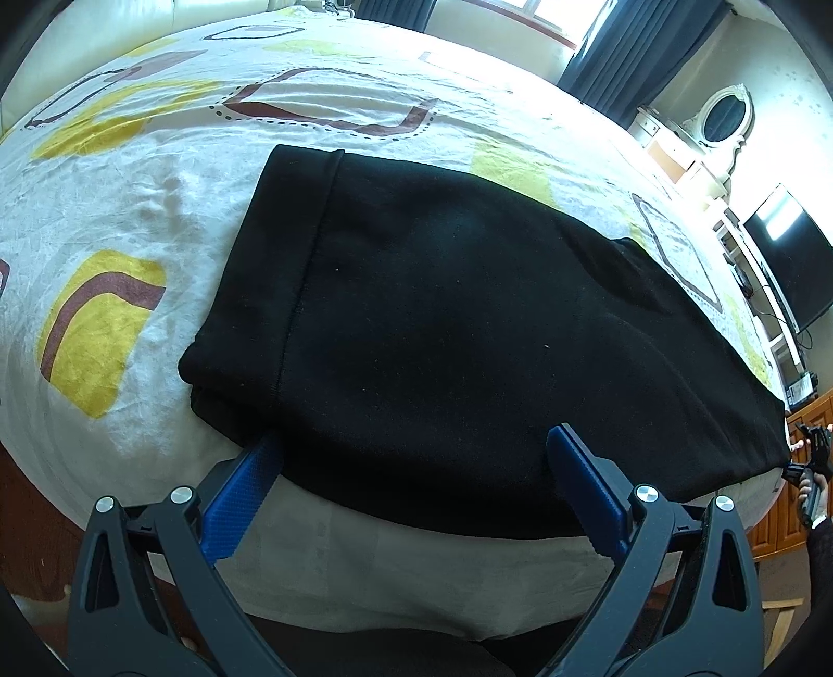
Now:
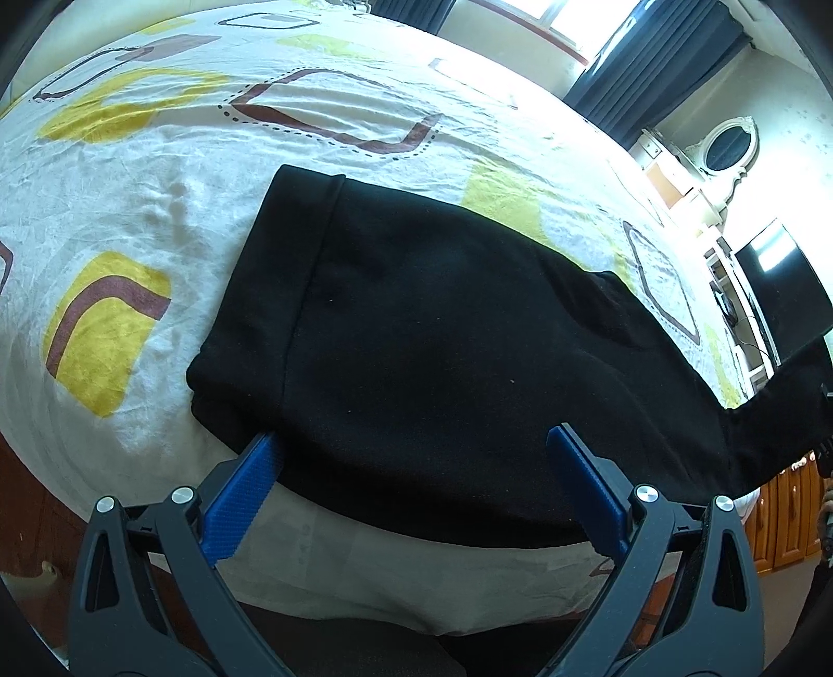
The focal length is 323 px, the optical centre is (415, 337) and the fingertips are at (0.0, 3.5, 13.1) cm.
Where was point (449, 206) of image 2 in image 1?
[456, 173]
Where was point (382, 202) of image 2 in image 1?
[386, 171]
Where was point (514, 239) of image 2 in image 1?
[528, 204]
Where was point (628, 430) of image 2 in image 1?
[668, 397]
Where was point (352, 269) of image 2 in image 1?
[357, 238]
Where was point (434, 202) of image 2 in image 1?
[441, 169]
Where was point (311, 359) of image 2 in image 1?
[316, 335]
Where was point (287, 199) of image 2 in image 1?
[284, 173]
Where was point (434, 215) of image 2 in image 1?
[442, 181]
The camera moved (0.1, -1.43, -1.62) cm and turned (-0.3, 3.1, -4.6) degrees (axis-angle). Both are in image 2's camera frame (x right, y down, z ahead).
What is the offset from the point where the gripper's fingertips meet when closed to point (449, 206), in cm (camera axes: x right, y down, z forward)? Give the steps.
In image 1: (456, 173)
Lens distortion: too large to triangulate
Depth by eye ≈ 19.5 cm
Right of the camera ≈ 2.2 cm
Down from the camera ≈ -8.5 cm
Offset = (right, down, depth) - fingertips = (2.2, -8.5, 19.5) - (0.0, 3.5, 13.1) = (2.2, -12.0, 6.4) cm
Between the fingers? no
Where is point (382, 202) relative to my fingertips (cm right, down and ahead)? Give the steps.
In image 1: (386, 171)
Lens distortion: too large to triangulate
Depth by eye ≈ 17.6 cm
Right of the camera ≈ -1.9 cm
Down from the camera ≈ -7.9 cm
Offset = (right, down, depth) - fingertips = (-1.9, -7.9, 17.6) - (0.0, 3.5, 13.1) = (-1.9, -11.4, 4.5) cm
Between the fingers? no
